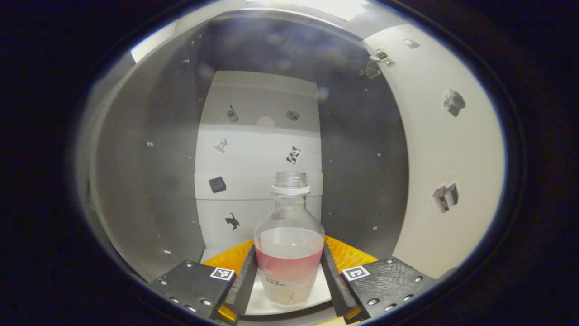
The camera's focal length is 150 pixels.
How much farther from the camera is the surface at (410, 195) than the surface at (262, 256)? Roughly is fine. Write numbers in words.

three inches

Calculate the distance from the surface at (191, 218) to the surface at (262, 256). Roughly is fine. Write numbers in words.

ten inches

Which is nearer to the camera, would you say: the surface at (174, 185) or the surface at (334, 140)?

the surface at (174, 185)

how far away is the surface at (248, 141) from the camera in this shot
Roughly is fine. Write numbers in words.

fifteen inches

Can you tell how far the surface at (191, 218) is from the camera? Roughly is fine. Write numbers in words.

ten inches

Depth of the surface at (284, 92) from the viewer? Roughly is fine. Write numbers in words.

seventeen inches

